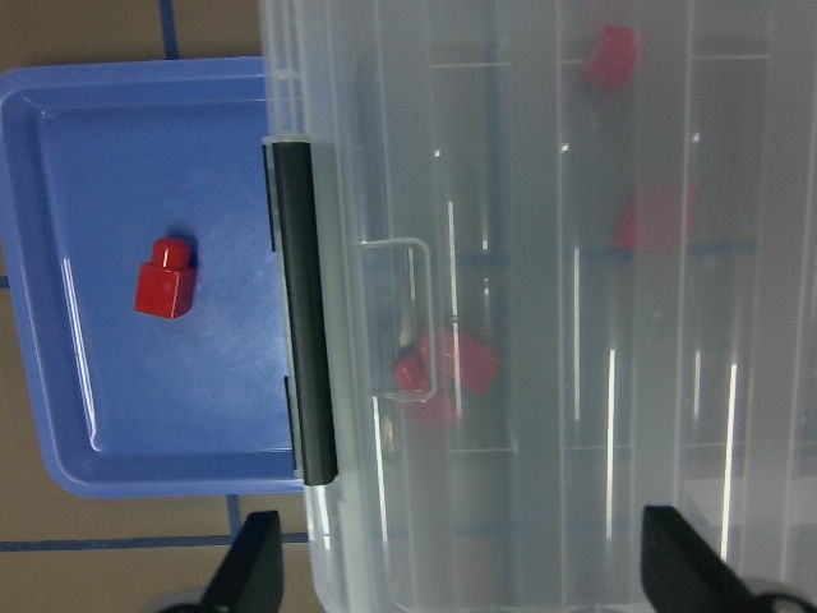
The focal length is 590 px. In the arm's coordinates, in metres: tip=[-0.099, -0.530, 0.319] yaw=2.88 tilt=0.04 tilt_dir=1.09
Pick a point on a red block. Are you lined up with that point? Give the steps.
Red block: at (166, 284)
Spot straight below the gripper: (434, 319)
Gap right in the picture ~ -0.197 m
Gap up in the picture ~ 0.036 m
Picture right, in the arm's axes = (cos(yaw), sin(yaw)) = (cos(2.88), sin(2.88)) = (-0.966, 0.259)
Picture up, in the arm's axes = (-sin(yaw), cos(yaw)) = (-0.259, -0.966)
Move = gap right * picture right + gap up * picture up = -0.197 * (-0.966, 0.259) + 0.036 * (-0.259, -0.966) = (0.181, -0.086) m
New position = tip + move = (-0.099, -0.530) + (0.181, -0.086) = (0.082, -0.616) m
Length of the move = sqrt(0.181**2 + (-0.086)**2) = 0.200 m
Lined up (within 0.02 m)? 0.200 >= 0.02, so no
